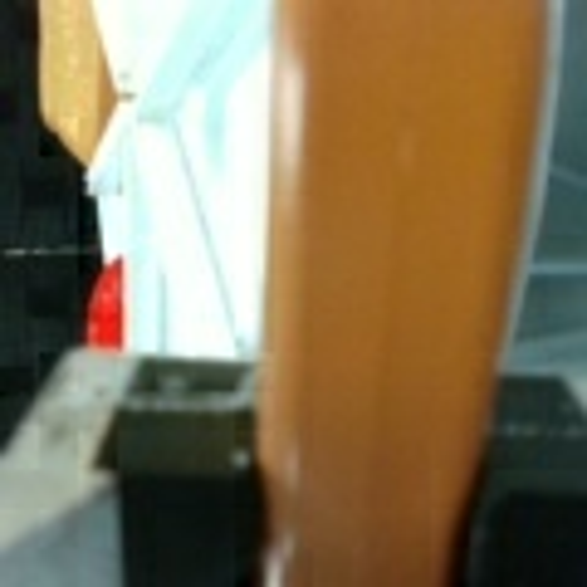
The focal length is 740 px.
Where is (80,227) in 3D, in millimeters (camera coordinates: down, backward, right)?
(-80, -669, -213)

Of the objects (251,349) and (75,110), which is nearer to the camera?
(251,349)

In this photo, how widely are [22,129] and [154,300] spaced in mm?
456

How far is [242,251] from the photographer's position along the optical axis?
17.4 centimetres

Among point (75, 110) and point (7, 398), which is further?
point (7, 398)

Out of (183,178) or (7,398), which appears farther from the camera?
(7,398)

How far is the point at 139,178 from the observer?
0.211 metres

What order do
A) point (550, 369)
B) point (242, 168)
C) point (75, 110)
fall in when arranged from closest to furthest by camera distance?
point (550, 369) < point (242, 168) < point (75, 110)

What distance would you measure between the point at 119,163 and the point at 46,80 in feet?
0.352

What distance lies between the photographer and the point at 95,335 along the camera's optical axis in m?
0.309

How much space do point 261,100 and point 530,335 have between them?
78 mm

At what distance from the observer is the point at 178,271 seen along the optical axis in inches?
6.72

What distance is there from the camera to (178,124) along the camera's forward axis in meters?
0.197

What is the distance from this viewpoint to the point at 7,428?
2.333 feet

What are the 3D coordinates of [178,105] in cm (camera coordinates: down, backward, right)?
(-5.5, -19.2, -3.6)

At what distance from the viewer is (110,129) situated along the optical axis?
0.752 ft

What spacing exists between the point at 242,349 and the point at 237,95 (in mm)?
62

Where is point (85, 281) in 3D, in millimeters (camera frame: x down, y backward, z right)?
(-33, -690, -215)

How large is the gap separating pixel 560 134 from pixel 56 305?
0.604 meters

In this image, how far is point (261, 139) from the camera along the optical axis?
0.542 ft

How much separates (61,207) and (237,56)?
531 millimetres

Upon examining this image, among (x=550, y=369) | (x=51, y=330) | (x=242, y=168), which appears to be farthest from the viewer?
(x=51, y=330)

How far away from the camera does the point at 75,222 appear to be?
0.666 meters
